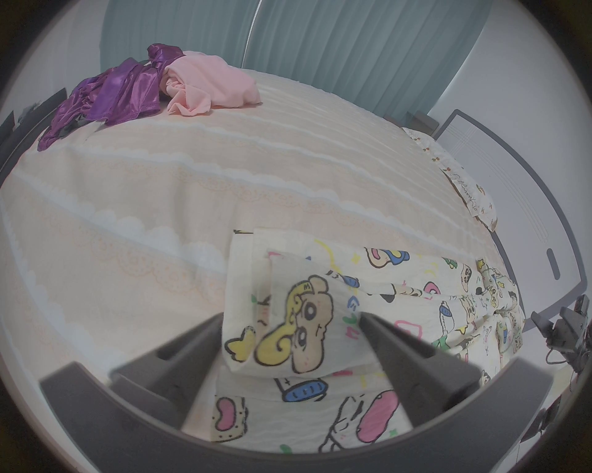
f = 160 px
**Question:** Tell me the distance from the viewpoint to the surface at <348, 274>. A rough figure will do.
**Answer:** approx. 10 cm

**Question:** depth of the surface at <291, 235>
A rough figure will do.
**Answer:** approx. 10 cm

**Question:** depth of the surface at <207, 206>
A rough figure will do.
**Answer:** approx. 10 cm

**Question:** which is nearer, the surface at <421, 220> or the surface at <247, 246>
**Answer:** the surface at <247, 246>

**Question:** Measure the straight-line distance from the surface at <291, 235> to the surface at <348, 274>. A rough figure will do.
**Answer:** approx. 4 cm

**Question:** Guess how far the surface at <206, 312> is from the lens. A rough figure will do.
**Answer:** approx. 7 cm

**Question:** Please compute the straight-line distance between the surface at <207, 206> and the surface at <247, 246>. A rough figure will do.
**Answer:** approx. 5 cm

